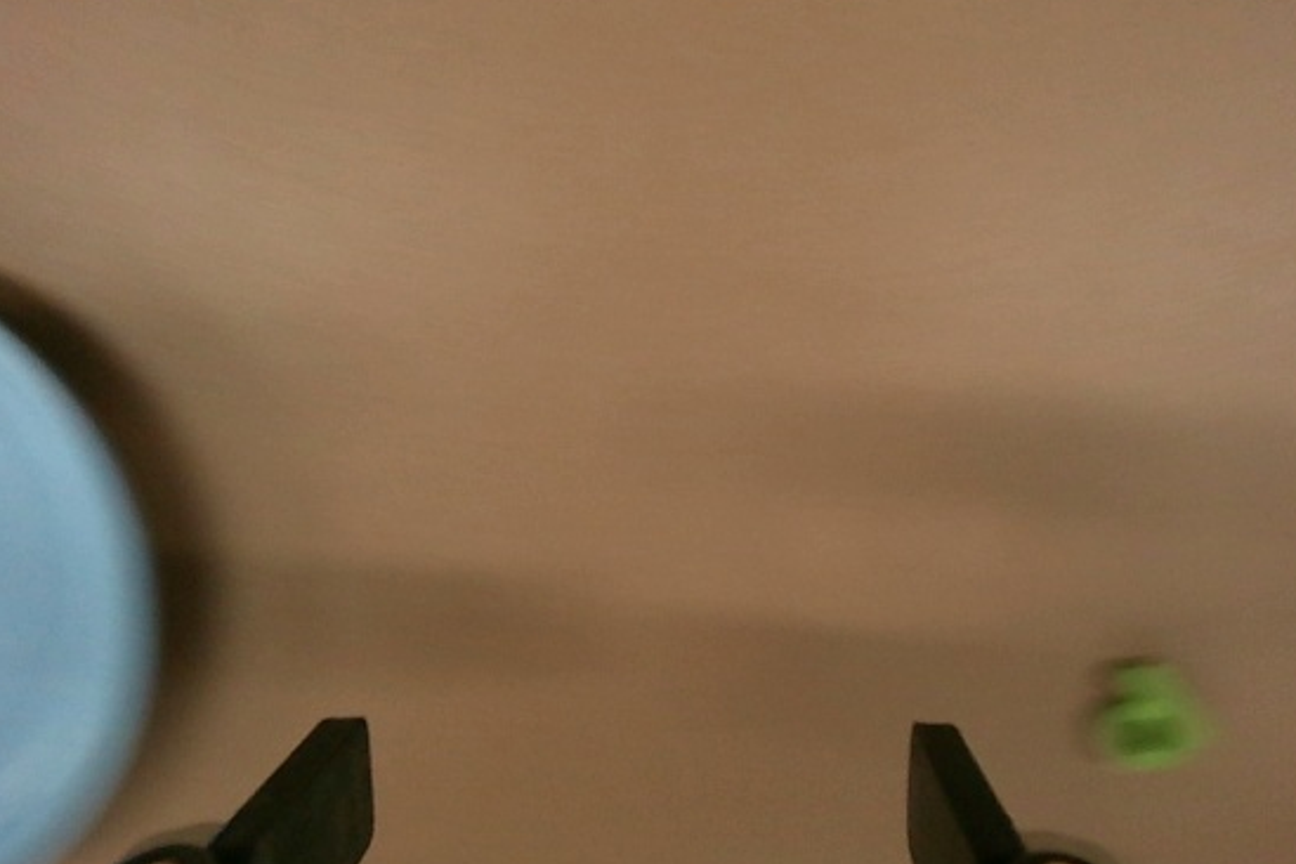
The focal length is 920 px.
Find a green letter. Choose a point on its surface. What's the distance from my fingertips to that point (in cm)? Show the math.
Where the fingertips would meet: at (639, 773), depth ≈ 16.4 cm
Green letter: at (1153, 716), depth ≈ 27.7 cm
Forward = object depth − fingertip depth = 27.7 − 16.4 = 11.3 cm
Right of the fingertips ≈ 14.9 cm
Down from the fingertips ≈ 2.6 cm
Distance = √(forward² + right² + down²) = √(11.3² + 14.9² + 2.6²) = 18.9 cm
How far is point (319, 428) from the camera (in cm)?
26.1
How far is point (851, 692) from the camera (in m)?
0.279
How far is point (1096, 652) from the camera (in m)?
0.280
